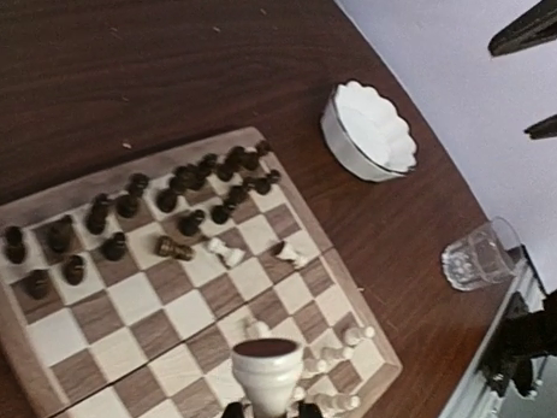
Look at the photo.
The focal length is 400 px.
which of the surface at (x=140, y=206) and the surface at (x=386, y=389) does the camera see from farther away
As for the surface at (x=140, y=206) and the surface at (x=386, y=389), the farther away is the surface at (x=386, y=389).
Compare the surface at (x=199, y=255) with the surface at (x=169, y=113): which one is closer to the camera?
In this photo, of the surface at (x=199, y=255) and the surface at (x=169, y=113), the one closer to the camera is the surface at (x=199, y=255).
The surface at (x=414, y=35) — depth?
Seen from the camera, the surface at (x=414, y=35) lies at a depth of 26.8 in.
The surface at (x=253, y=160) is how far from the camera?
From the viewpoint of this photo, the surface at (x=253, y=160) is 14.3 in away.
What distance separates the surface at (x=528, y=231) from the camera?
Relative to the camera, the surface at (x=528, y=231) sits at a depth of 26.0 in.
Give the 3D distance separating the surface at (x=386, y=389) and the surface at (x=528, y=231).
The real-world distance between the surface at (x=386, y=389) and the surface at (x=528, y=231) is approximately 18.8 in.
